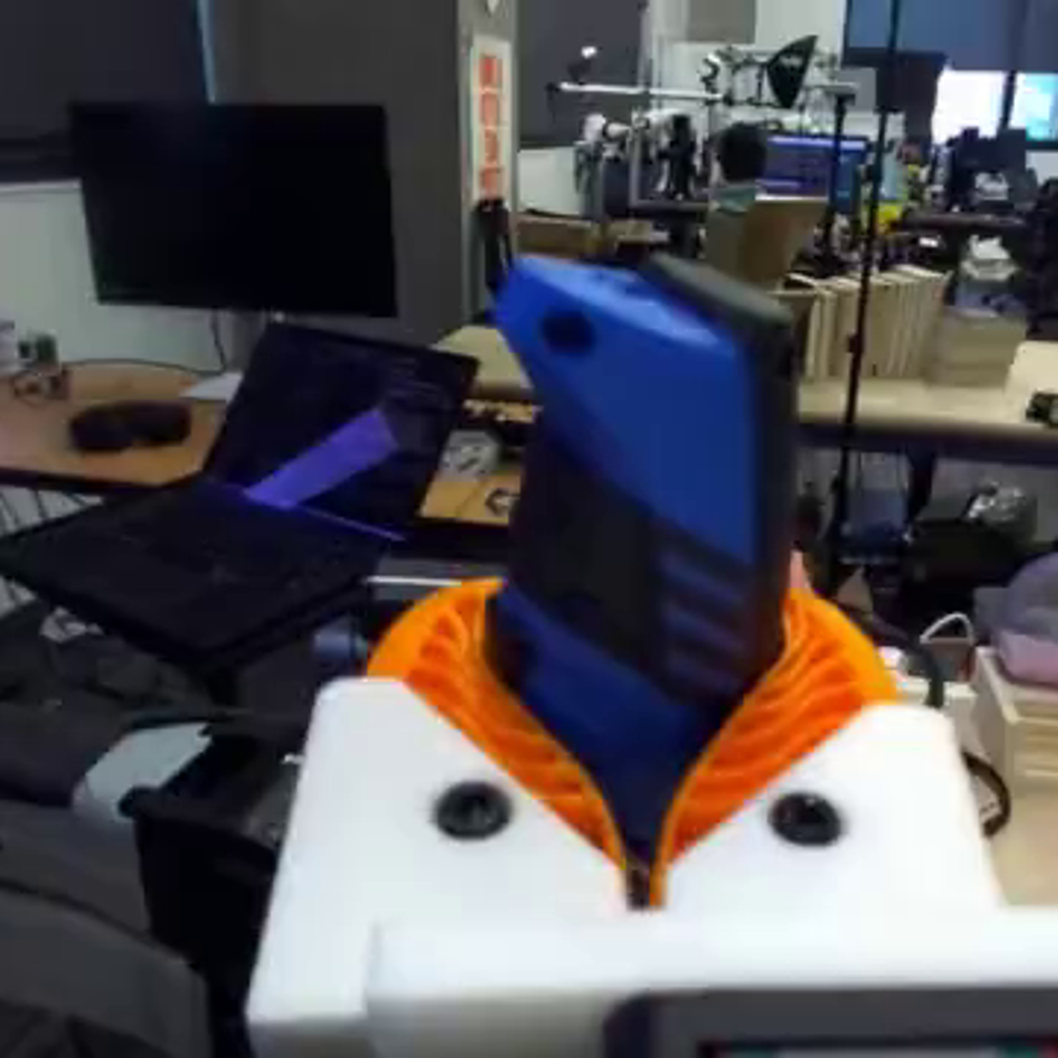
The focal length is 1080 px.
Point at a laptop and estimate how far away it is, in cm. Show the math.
Location: (227, 556)
Opposite edges: (97, 623), (455, 356)
Apparent size = sqrt((455 - 97)**2 + (623 - 356)**2) = 447 px
Physical size ~ 41.1 cm
Distance = focal length * physical size / apparent size = 1080 * 41.1 / 447 = 99.3 cm
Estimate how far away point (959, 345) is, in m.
2.125
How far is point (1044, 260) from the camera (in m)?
4.735
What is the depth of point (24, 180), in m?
2.288
